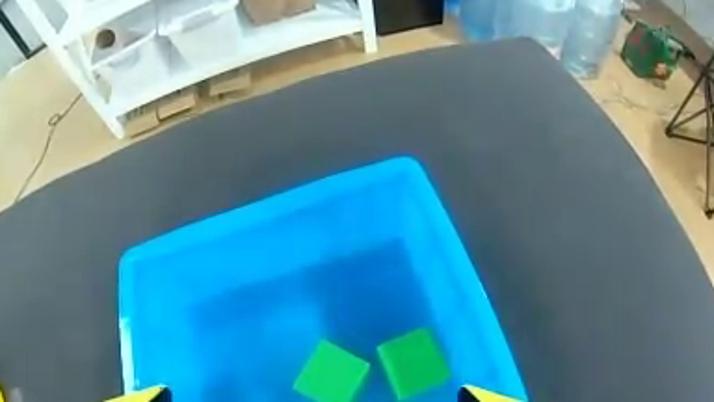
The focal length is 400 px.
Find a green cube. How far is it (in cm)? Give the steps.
Pixel: (335, 375)
Edges: (306, 363), (357, 390)
Size in pixels = √((357 - 306)² + (390 - 363)²) = 58 px
Actual size ≈ 2.9 cm
Depth = focal length × actual size / size in pixels = 400 × 2.9 / 58 = 20.0 cm
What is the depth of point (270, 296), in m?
0.244
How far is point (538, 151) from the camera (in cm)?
26.9
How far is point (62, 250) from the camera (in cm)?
30.4
